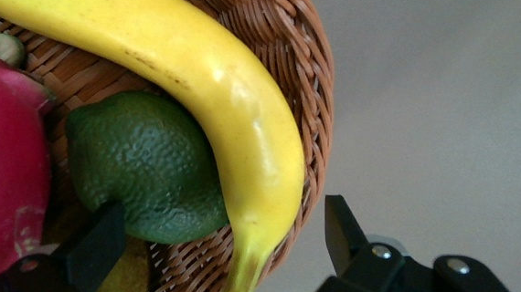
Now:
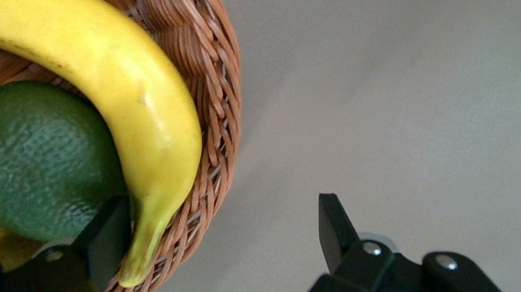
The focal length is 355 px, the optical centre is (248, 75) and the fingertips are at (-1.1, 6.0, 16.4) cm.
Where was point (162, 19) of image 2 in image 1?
[250, 34]
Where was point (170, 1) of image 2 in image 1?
[264, 17]
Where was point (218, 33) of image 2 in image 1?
[313, 47]
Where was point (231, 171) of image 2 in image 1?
[321, 185]
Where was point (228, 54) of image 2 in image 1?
[322, 67]
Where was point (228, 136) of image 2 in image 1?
[318, 149]
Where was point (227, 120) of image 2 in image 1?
[317, 133]
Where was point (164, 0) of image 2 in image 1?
[257, 16]
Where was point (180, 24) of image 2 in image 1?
[272, 40]
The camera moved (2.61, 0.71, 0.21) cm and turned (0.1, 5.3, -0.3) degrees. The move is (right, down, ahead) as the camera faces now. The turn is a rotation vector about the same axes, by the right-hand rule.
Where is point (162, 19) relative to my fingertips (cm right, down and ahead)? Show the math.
In image 1: (250, 34)
Lens distortion: small
Corrected for the turn = (250, 34) rotated by (-0.1, -5.3, 0.3) degrees = (217, 34)
Parallax in x = 217 - 162 = 55 px
Pixels from centre = 217 - 248 = -31 px
Depth = (focal length * move right - pixels from centre * move ahead) / parallax = (355 * 2.61 - (-31) * 0.21) / 55 = (926.55 - (-6.51)) / 55 = 933.06 / 55 = 17.0 cm
Right of the camera = (x - centre x) * depth / focal length = (162 - 248) * 17.0 / 355 = -4.1 cm
Down from the camera = (y - centre y) * depth / focal length = (19 - 75) * 17.0 / 355 = -2.7 cm
From the fingertips = (right, down, depth) - fingertips = (-4.1, -2.7, 17.0) - (-1.1, 6.0, 16.4) = (-3.0, -8.7, 0.6) cm
Between the fingers? no
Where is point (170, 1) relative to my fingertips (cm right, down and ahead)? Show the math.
In image 1: (264, 17)
Lens distortion: small
Corrected for the turn = (264, 17) rotated by (-0.1, -5.3, 0.3) degrees = (231, 18)
Parallax in x = 231 - 170 = 61 px
Pixels from centre = 231 - 248 = -17 px
Depth = (focal length * move right - pixels from centre * move ahead) / parallax = (355 * 2.61 - (-17) * 0.21) / 61 = (926.55 - (-3.57)) / 61 = 930.12 / 61 = 15.2 cm
Right of the camera = (x - centre x) * depth / focal length = (170 - 248) * 15.2 / 355 = -3.3 cm
Down from the camera = (y - centre y) * depth / focal length = (1 - 75) * 15.2 / 355 = -3.2 cm
From the fingertips = (right, down, depth) - fingertips = (-3.3, -3.2, 15.2) - (-1.1, 6.0, 16.4) = (-2.2, -9.2, -1.2) cm
Between the fingers? no
